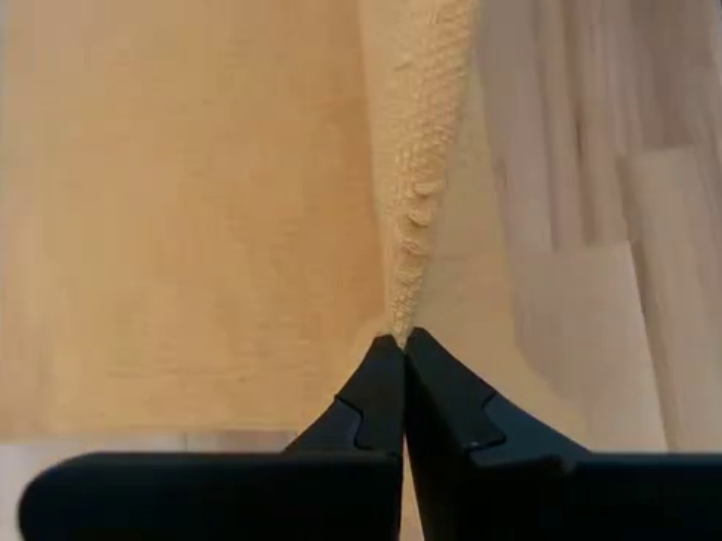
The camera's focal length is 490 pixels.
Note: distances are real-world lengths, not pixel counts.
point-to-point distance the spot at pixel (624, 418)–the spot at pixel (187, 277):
19.9 cm.
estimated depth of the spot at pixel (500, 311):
21.3 cm.
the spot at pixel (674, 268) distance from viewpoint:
20.7 cm.
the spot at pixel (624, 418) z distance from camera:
20.4 cm.
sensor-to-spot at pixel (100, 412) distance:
21.9 cm.
